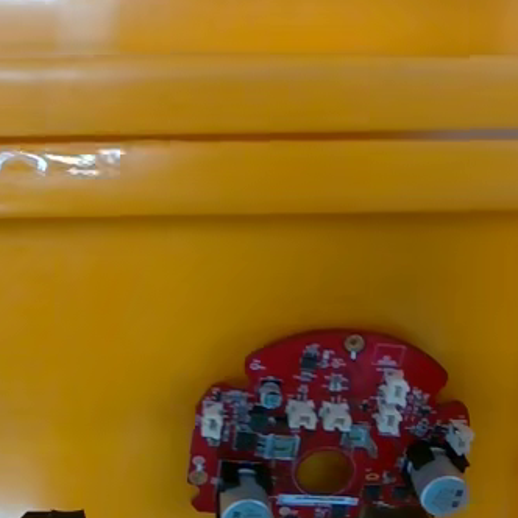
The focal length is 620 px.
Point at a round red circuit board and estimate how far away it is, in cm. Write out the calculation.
Pixel: (329, 439)
Edges: (192, 440), (471, 440)
Size in pixels = 471 - 192 = 279 px
Real size ~ 9.0 cm
Depth = focal length * real size / size in pixels = 620 * 9.0 / 279 = 20.0 cm
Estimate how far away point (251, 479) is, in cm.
19.6
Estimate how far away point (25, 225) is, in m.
0.186
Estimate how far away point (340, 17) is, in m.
0.183
